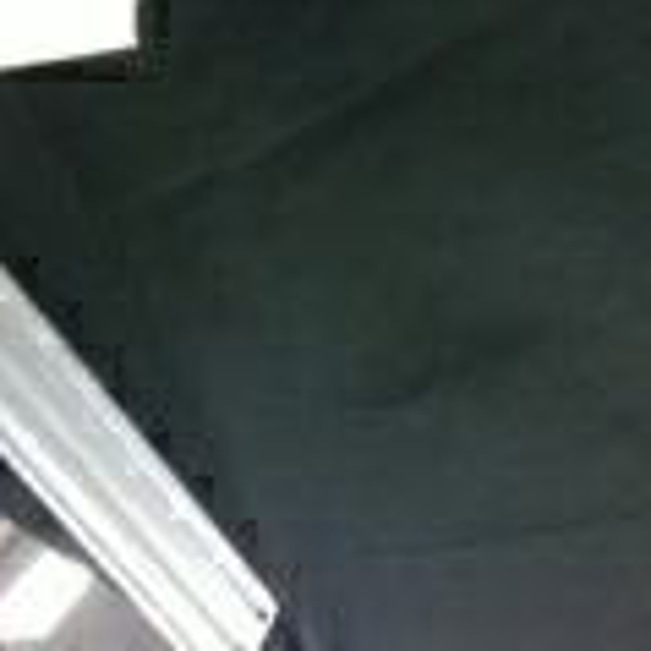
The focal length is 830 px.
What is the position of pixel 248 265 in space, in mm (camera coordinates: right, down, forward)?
(-51, -40, 559)

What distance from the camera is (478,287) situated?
50.7 cm

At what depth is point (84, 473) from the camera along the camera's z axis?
0.403m

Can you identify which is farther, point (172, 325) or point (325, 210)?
point (172, 325)

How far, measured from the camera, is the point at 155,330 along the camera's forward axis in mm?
628

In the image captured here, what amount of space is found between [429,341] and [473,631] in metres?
0.313

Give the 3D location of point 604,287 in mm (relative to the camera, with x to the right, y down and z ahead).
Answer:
(161, -22, 477)

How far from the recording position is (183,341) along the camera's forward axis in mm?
625

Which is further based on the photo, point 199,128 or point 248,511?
point 248,511

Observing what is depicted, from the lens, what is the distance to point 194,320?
1.993 feet

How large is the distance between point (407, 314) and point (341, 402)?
0.336 feet

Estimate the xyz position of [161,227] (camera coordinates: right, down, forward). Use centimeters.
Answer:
(-11.1, -6.6, 56.6)

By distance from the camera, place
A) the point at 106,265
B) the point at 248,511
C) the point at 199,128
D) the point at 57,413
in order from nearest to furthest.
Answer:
the point at 57,413 → the point at 199,128 → the point at 106,265 → the point at 248,511

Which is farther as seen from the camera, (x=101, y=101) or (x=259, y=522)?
(x=259, y=522)

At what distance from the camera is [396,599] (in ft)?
2.379

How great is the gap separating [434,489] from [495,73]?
323mm

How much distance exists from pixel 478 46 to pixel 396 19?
4.4 cm

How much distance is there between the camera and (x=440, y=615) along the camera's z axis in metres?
0.717

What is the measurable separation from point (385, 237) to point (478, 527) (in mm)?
259

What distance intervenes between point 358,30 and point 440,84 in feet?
0.168

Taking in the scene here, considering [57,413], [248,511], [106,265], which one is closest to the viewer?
[57,413]

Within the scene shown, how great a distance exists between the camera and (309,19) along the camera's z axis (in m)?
0.447

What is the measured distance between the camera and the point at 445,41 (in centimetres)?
42.9
